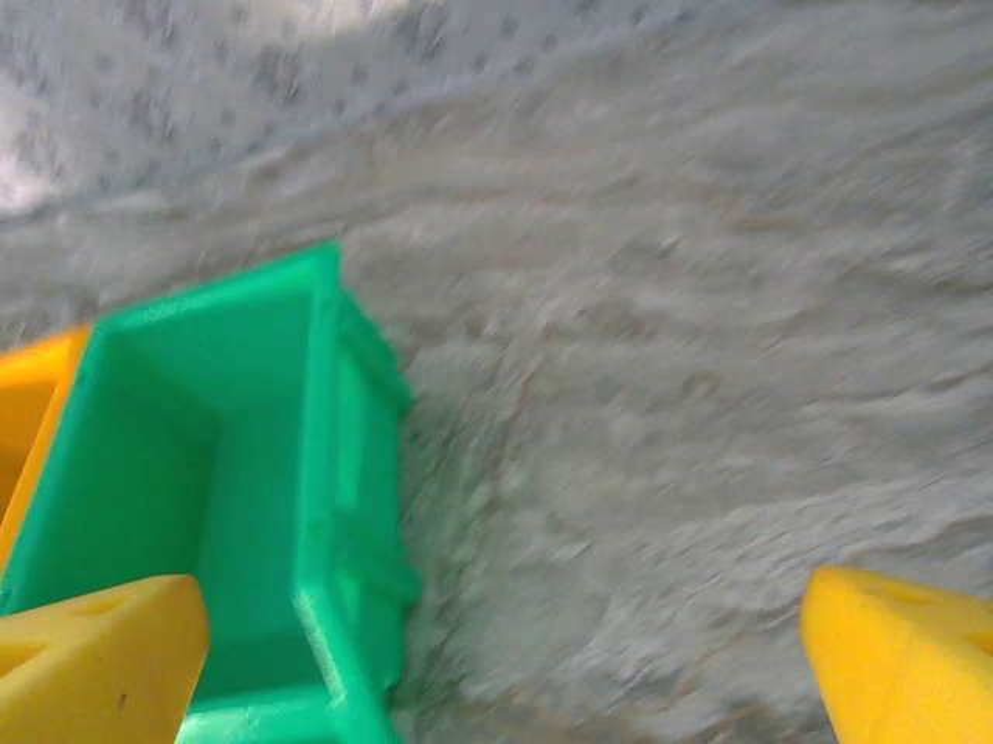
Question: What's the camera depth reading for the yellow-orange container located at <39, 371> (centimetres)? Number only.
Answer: 27.9

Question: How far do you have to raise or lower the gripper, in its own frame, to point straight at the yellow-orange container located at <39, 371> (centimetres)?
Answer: down 4.6

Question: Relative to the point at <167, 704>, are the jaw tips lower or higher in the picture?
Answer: higher

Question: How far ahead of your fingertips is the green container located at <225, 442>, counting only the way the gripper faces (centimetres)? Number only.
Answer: 19.4

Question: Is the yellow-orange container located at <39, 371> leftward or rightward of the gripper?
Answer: left

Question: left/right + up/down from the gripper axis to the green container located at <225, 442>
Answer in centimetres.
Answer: left 13.9, down 9.1

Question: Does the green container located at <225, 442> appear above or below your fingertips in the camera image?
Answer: above

